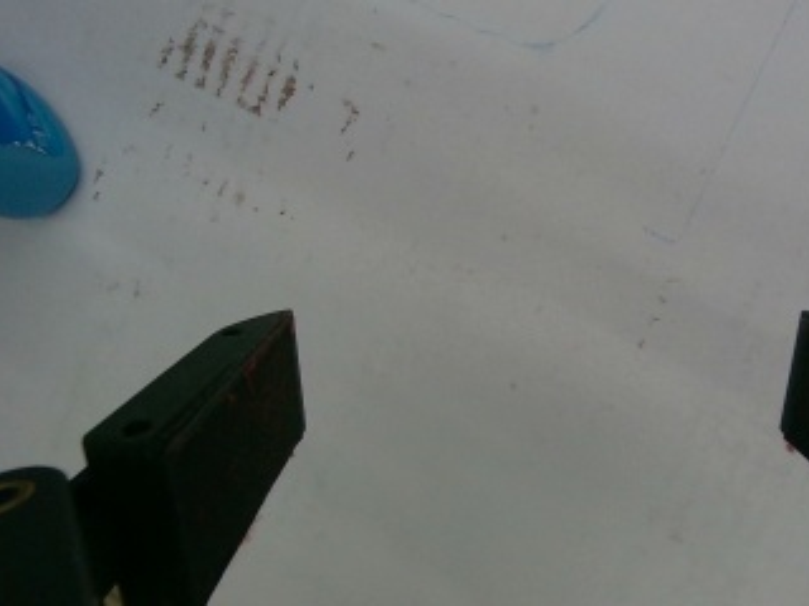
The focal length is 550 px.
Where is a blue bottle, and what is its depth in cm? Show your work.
Position in the image: (16, 157)
Opposite edges: (17, 79), (17, 215)
Size in pixels = 215 − 79 = 136 px
True size ≈ 6.5 cm
Depth = focal length × true size / size in pixels = 550 × 6.5 / 136 = 26.3 cm
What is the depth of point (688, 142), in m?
0.24
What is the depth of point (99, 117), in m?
0.28
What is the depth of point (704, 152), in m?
0.24
